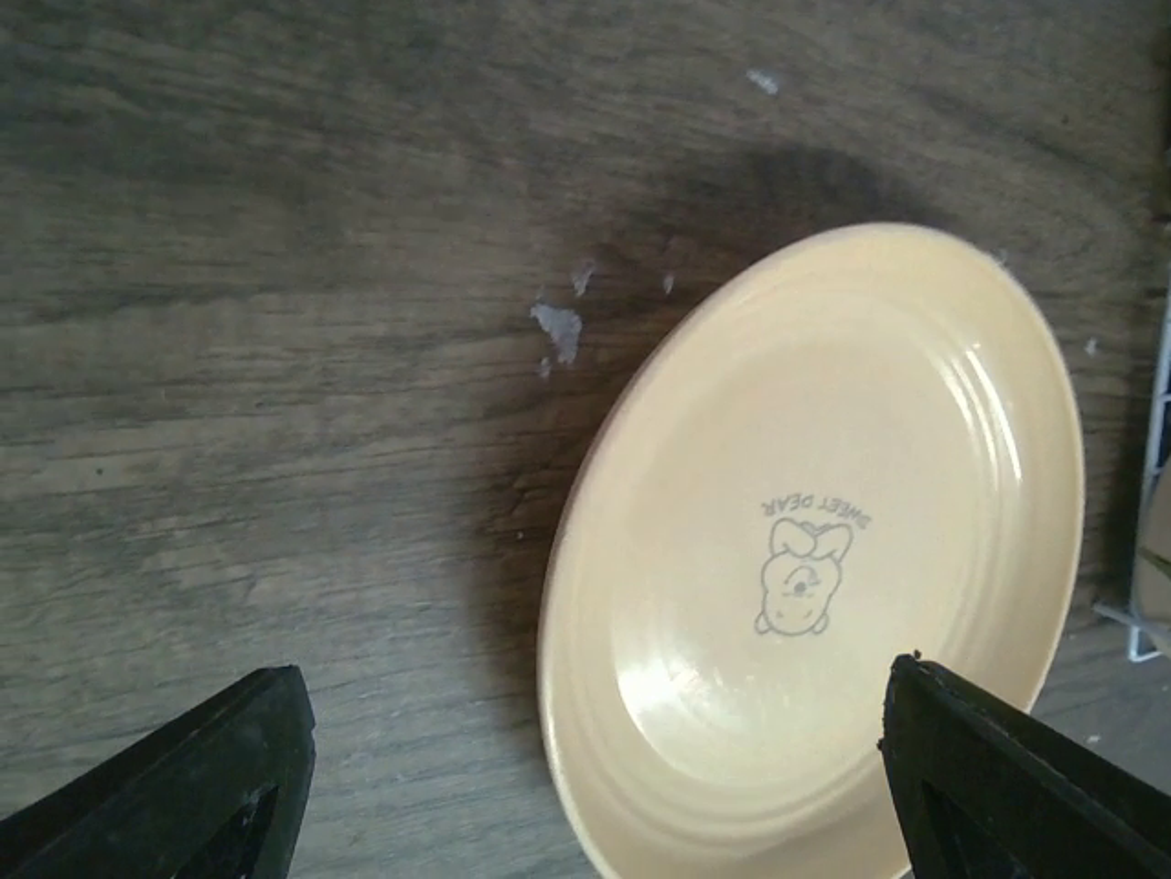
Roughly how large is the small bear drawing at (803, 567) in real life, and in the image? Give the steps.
Actual size ≈ 3.4 cm
Opposite edges: (787, 634), (814, 525)
Size in the image = √((814 − 787)² + (634 − 525)²) = 112 px
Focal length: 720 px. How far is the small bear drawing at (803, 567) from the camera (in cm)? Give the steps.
Distance = focal length × actual size ÷ size in the image = 720 × 3.4 ÷ 112 = 21.9 cm
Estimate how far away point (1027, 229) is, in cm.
24.7
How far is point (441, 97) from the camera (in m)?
0.150
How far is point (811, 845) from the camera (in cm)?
22.7
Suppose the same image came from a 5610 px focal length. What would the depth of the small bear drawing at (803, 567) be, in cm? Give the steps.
Distance = focal length × actual size ÷ size in the image = 5610 × 3.4 ÷ 112 = 170.3 cm
